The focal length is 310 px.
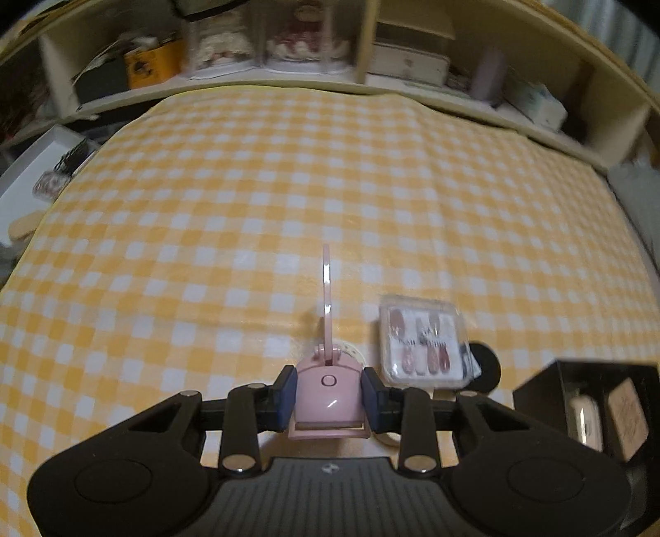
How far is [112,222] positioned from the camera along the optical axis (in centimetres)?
26.6

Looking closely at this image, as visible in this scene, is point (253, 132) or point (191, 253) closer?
point (191, 253)

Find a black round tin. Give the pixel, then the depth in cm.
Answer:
[485, 366], 23.3 cm

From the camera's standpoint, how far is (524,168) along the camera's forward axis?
0.41 m

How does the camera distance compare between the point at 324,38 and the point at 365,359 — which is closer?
the point at 365,359

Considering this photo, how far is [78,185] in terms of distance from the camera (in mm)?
288

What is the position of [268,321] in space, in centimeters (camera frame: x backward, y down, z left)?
(-24.4, 1.6, 4.9)

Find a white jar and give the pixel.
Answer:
(351, 351)

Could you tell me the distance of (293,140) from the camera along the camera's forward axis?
1.186 ft

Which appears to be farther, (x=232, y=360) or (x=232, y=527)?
(x=232, y=360)

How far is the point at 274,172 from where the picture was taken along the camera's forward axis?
1.071ft

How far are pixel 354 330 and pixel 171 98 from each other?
523 mm

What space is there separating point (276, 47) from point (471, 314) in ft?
1.91

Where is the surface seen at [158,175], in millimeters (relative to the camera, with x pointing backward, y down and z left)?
(-308, -152, 206)

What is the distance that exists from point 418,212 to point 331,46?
0.40 m

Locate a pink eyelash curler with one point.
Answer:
[326, 382]

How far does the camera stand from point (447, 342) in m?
0.23

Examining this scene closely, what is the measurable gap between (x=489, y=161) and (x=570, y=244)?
17.9cm

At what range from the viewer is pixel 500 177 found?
1.270ft

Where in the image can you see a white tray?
[25,174]

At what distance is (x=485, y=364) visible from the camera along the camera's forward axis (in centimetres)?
23.4
